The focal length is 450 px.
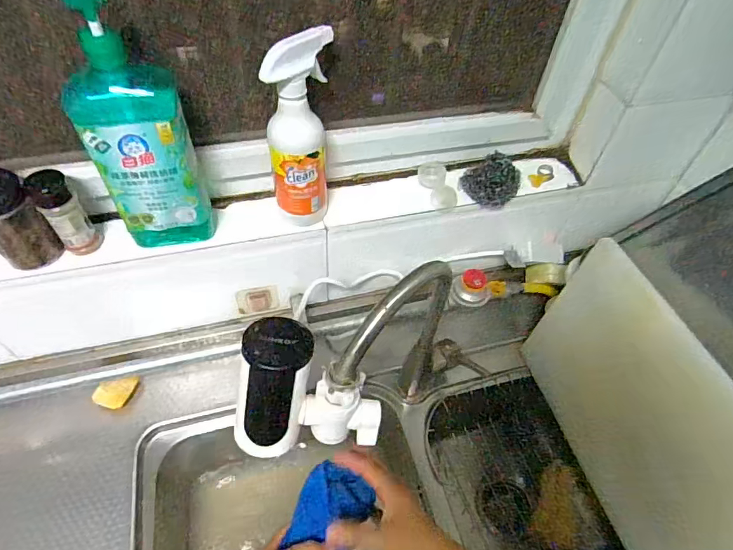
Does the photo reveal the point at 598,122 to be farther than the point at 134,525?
Yes

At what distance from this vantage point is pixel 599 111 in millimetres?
626

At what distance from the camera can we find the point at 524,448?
0.73 metres

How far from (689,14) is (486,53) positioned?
0.22 m

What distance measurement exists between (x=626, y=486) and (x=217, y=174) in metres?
0.68

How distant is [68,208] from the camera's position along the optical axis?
19.93 inches

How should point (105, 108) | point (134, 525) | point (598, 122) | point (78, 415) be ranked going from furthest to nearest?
point (78, 415), point (598, 122), point (134, 525), point (105, 108)

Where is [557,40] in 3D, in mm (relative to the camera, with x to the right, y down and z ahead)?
(237, -291, 563)

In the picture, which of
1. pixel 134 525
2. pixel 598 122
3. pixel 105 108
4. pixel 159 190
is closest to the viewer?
pixel 105 108

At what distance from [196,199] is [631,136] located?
0.59 meters

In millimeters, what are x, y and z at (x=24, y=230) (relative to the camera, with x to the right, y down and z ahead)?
(-383, -49, 508)

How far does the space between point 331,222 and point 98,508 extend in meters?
0.49

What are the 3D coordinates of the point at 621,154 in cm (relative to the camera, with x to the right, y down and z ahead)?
(36.8, -17.5, 65.6)

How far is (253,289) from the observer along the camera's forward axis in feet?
2.14

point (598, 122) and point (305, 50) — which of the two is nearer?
point (305, 50)

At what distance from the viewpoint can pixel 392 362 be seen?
0.80 metres

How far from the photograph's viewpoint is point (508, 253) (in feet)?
2.34

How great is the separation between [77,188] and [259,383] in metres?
0.33

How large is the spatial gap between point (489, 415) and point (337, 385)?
0.46 meters

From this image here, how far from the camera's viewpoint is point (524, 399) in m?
0.74

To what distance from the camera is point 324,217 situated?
63.2 cm

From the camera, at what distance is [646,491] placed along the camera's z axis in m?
0.57

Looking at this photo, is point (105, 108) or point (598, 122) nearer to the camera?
point (105, 108)
